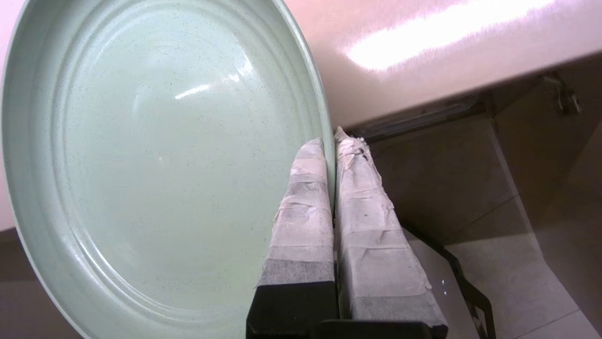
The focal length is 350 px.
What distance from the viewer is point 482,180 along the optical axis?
0.998m

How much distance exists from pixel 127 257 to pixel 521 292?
1.122 metres

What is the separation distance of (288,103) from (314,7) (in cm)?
10.1

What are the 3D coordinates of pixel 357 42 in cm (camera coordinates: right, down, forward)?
(3.5, -7.9, 21.2)

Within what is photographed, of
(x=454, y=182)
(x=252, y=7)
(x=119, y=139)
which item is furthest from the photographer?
(x=454, y=182)

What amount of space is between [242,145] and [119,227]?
97mm

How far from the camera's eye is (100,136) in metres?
0.199

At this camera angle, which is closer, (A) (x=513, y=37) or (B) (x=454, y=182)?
(A) (x=513, y=37)

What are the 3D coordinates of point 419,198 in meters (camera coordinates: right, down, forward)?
(0.373, 0.092, 1.080)

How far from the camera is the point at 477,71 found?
185 mm

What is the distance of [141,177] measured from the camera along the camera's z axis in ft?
0.644

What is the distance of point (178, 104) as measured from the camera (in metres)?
0.181

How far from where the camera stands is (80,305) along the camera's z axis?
0.642ft

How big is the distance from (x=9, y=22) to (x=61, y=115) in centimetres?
27.3

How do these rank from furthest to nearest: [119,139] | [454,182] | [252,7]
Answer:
1. [454,182]
2. [119,139]
3. [252,7]

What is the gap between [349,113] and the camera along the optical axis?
0.216 m

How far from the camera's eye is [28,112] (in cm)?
19.5

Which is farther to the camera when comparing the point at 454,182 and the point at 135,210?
the point at 454,182

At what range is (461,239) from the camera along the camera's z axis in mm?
1040

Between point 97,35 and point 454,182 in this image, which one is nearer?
point 97,35

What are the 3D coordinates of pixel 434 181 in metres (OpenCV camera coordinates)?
(0.412, 0.037, 1.055)

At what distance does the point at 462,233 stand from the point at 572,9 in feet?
3.217

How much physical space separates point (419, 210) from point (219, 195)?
1.002 m
